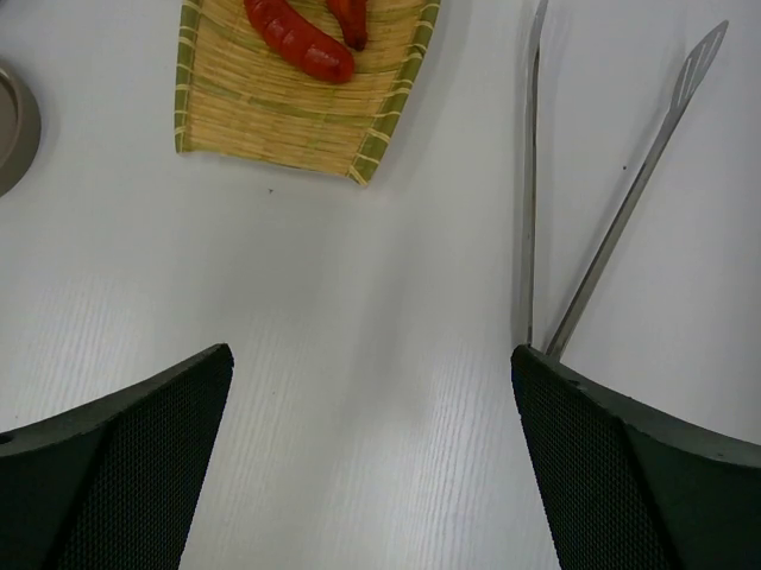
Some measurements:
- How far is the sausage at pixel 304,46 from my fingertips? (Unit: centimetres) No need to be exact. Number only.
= 24
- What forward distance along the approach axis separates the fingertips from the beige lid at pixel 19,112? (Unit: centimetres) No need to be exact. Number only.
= 21
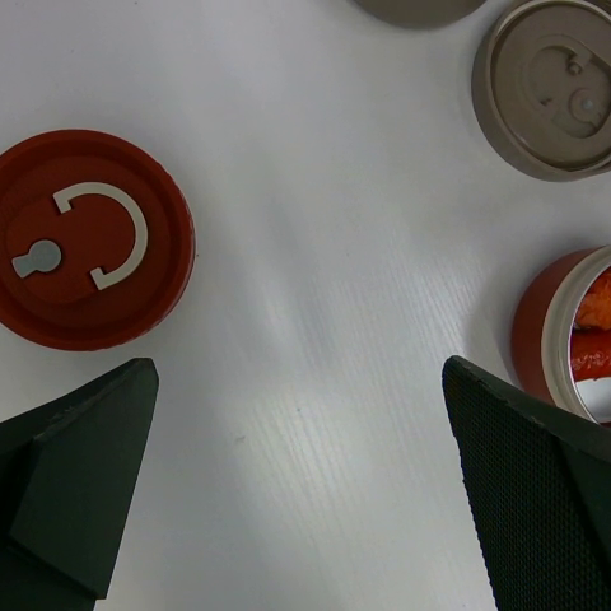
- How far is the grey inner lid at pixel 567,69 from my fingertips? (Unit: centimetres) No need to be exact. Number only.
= 28
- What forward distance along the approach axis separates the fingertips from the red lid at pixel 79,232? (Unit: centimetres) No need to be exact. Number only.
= 11
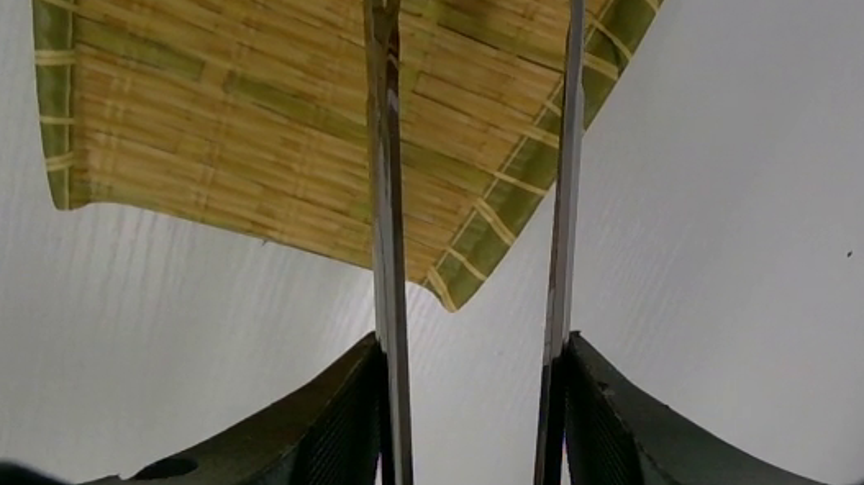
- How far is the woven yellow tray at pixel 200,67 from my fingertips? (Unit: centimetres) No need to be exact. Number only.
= 11
